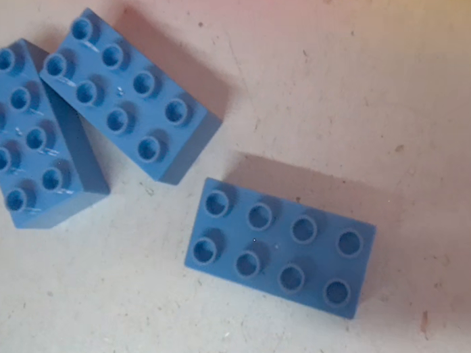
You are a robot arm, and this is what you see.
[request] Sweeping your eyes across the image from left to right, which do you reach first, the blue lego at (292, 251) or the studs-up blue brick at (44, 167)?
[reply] The studs-up blue brick.
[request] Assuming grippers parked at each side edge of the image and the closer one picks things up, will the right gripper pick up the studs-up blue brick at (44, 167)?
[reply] No.
